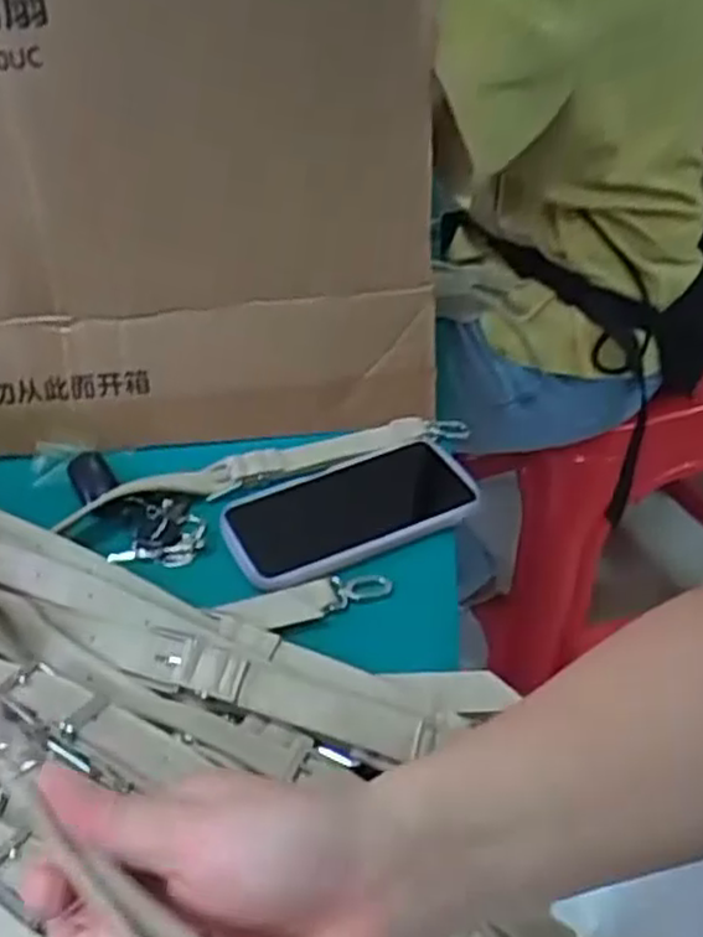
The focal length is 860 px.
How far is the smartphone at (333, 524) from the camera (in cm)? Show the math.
Edge pixels: (232, 557), (468, 474)
True size parallel to the image plane ≈ 17.0 cm
Size in the image = √((468 - 232)² + (557 - 474)²) = 250 px
Depth = focal length · true size / size in the image = 860 · 17.0 / 250 = 58.5 cm
